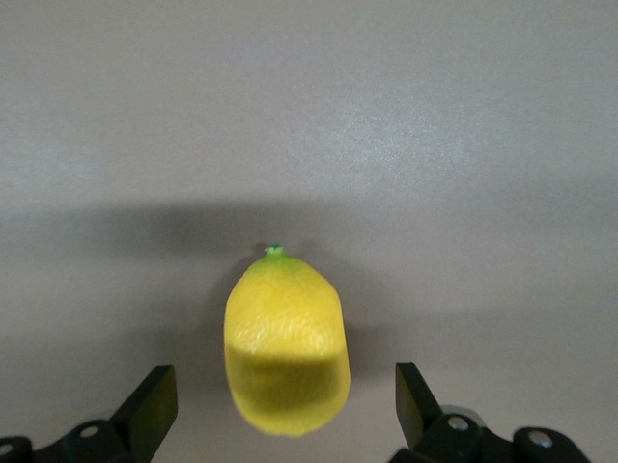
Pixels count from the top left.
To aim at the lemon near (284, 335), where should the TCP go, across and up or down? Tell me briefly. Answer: 0.0 centimetres left and 1.9 centimetres up, then it's aligned.
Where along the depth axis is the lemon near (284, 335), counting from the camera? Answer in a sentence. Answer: The depth is 15.3 centimetres.
